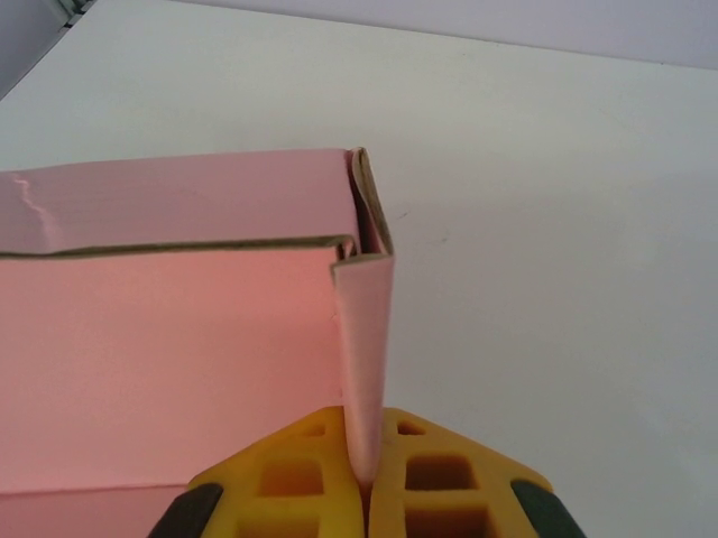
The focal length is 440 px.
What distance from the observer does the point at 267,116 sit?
438 millimetres

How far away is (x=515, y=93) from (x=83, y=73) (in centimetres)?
49.6

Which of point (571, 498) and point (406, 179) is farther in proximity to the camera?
point (406, 179)

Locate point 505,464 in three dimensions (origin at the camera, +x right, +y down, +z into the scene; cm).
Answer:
(2.3, 3.1, 6.9)

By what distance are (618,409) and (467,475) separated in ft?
0.836

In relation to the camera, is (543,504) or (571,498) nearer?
(543,504)

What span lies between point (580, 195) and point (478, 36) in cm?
20.5

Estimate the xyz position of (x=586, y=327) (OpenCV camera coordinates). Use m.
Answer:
(0.153, 0.041, 0.296)

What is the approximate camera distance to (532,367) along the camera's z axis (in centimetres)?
29.0

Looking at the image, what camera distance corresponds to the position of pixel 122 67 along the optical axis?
0.513 meters

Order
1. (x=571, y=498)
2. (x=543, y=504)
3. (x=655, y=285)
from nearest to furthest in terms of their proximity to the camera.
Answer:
(x=543, y=504)
(x=571, y=498)
(x=655, y=285)

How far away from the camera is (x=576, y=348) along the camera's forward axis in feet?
0.956

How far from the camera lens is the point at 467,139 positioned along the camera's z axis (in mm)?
385

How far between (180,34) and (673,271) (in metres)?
0.570

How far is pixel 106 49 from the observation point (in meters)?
0.536

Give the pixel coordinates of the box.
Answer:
(365, 336)

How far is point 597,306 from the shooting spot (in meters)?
0.302

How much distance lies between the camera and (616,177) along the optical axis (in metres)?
0.346
